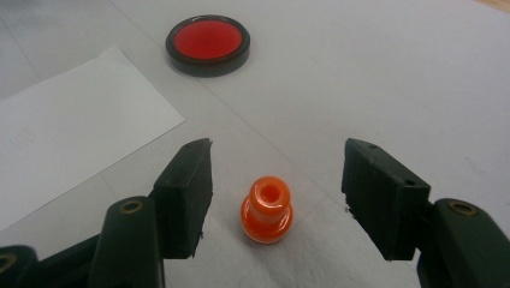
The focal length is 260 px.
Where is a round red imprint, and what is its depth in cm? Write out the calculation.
Position in the image: (207, 39)
Edges: (173, 40), (241, 40)
Apparent size = 241 - 173 = 68 px
Physical size: about 5.5 cm
Depth = focal length * physical size / apparent size = 260 * 5.5 / 68 = 21.0 cm
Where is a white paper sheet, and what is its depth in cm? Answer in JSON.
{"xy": [79, 120], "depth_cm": 17.9}
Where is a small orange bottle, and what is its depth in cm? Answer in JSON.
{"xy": [266, 207], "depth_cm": 10.9}
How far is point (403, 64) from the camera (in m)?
0.22
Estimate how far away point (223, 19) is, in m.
0.23
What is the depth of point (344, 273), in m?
0.13
